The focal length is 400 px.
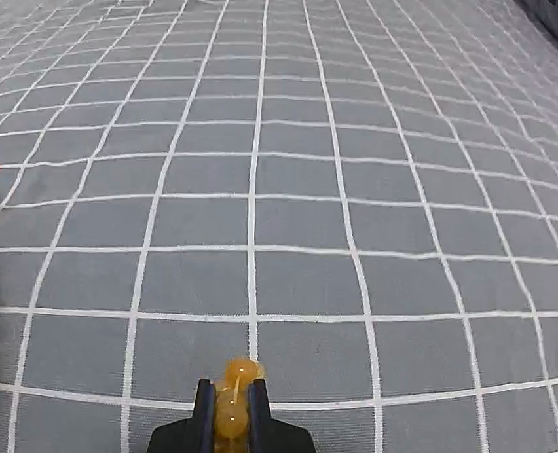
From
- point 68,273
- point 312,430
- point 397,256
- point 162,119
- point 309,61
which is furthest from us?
point 309,61

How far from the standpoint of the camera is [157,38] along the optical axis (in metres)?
0.372

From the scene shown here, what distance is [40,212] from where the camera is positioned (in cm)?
19.8

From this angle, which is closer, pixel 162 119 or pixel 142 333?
pixel 142 333

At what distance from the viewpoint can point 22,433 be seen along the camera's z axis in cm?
12.3

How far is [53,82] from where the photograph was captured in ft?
1.003

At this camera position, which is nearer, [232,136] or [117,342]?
[117,342]

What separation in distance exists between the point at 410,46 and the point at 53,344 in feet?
1.506

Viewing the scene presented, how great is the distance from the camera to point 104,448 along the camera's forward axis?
0.412ft

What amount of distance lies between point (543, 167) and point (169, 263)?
30.2cm

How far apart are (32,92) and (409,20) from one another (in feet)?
1.555

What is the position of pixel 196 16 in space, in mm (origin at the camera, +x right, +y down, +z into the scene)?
(-88, -252, 424)

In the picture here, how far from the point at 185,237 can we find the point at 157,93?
15.3 centimetres

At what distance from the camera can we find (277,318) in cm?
16.9

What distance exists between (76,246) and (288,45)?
29.1 cm

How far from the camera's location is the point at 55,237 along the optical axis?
7.37 inches

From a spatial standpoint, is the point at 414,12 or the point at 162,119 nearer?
the point at 162,119

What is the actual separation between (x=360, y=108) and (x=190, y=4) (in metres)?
0.302

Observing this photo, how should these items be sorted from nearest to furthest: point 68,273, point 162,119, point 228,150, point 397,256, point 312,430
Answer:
point 312,430 → point 68,273 → point 397,256 → point 228,150 → point 162,119

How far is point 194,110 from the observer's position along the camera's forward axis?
276mm

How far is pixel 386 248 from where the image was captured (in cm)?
20.2

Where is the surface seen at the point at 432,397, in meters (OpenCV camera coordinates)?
(0.067, 0.069, 0.152)

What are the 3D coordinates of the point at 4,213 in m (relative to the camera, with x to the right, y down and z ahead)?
(-0.157, -0.014, 0.196)
